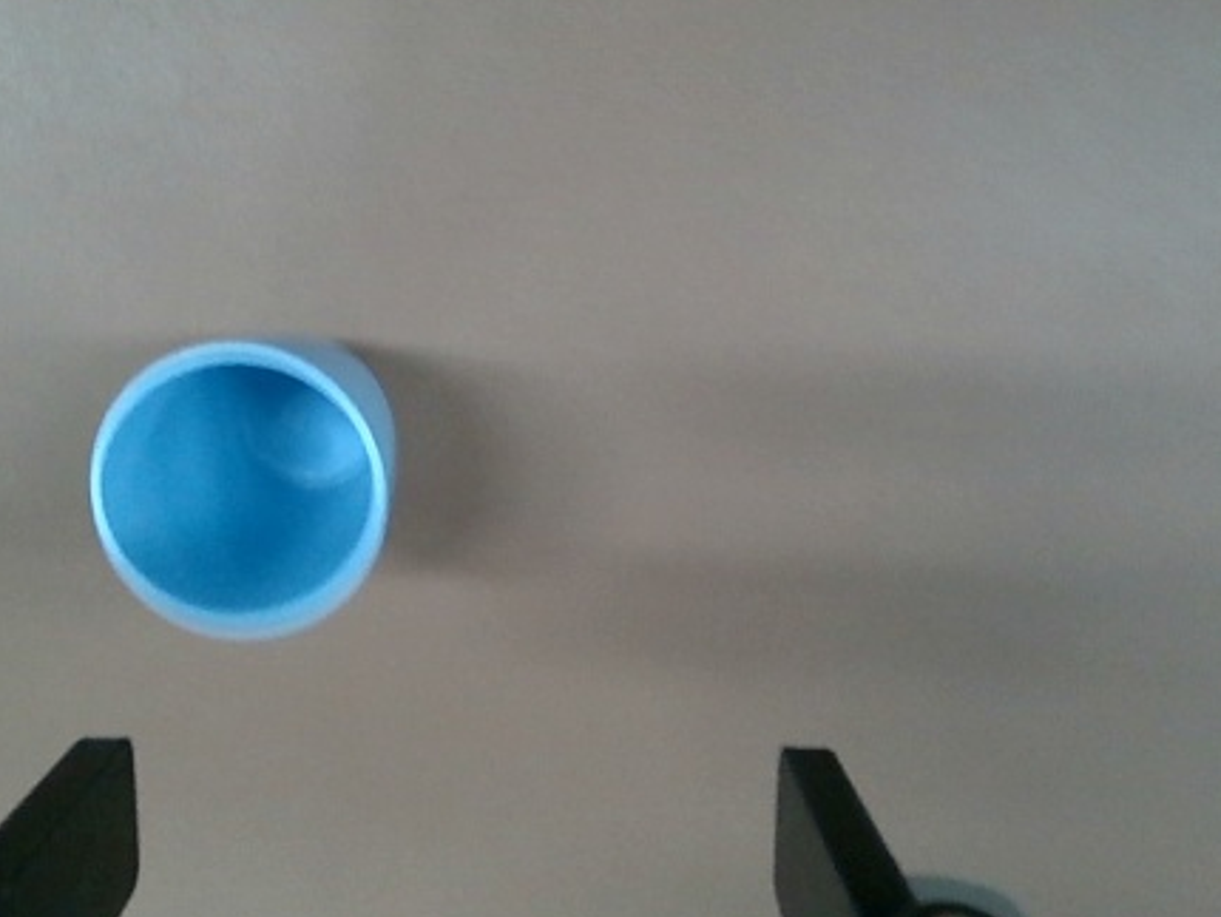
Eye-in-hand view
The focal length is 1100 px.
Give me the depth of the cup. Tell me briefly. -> About 0.374 meters from the camera.
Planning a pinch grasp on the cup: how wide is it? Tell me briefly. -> About 0.081 meters.
